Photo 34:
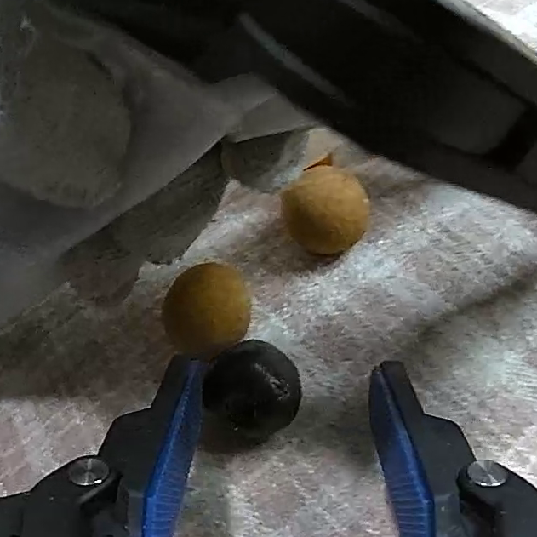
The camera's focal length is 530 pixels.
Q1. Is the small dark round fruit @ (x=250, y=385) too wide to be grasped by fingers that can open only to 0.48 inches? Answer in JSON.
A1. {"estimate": true}

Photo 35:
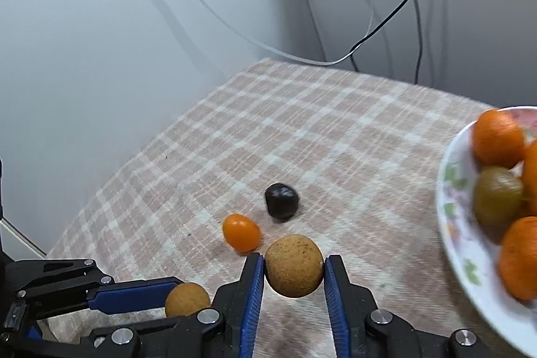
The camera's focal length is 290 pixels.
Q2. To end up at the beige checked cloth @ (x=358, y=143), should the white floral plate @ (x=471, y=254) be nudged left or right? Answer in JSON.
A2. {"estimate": "left"}

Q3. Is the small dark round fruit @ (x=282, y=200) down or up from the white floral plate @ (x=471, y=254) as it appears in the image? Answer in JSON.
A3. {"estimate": "up"}

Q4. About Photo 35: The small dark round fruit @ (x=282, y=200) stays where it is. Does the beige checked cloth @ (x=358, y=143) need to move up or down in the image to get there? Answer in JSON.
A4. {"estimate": "down"}

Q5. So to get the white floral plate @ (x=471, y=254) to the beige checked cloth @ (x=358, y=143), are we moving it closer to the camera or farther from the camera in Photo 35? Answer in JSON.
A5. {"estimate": "farther"}

